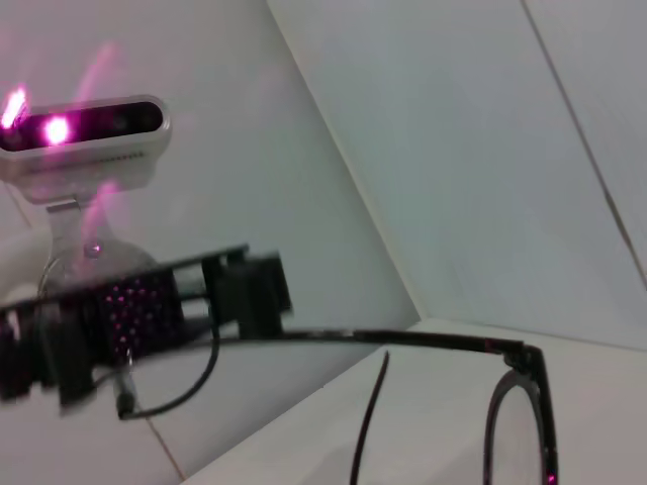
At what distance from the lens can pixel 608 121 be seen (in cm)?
43.7

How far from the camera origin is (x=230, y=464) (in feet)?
2.380

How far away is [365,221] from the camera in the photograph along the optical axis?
833 millimetres

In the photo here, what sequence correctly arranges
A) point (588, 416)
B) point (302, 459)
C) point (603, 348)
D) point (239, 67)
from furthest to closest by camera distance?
point (239, 67) > point (302, 459) > point (603, 348) > point (588, 416)

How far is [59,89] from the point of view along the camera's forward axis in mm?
689

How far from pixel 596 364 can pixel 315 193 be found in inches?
15.86

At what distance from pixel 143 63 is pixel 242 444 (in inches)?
18.70

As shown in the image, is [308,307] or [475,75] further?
[308,307]

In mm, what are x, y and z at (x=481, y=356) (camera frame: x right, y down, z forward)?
(165, 122, 671)

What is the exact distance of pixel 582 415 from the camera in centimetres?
49.6

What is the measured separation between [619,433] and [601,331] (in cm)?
12.2

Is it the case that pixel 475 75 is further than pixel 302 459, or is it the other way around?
pixel 302 459

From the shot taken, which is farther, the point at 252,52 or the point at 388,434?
the point at 252,52

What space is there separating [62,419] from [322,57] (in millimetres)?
523

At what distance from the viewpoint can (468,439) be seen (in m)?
0.540

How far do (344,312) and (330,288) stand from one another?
0.039 metres

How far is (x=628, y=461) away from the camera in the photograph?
429 mm

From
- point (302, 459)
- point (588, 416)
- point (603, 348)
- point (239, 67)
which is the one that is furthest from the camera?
point (239, 67)

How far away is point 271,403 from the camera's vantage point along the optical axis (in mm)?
792

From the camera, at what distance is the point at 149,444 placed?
29.16 inches

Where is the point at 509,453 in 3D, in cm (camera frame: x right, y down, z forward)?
(14.0, 16.3, 48.3)

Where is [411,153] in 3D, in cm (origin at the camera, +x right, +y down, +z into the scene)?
(9.1, -10.1, 67.9)

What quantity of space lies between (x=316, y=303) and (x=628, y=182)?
1.471ft
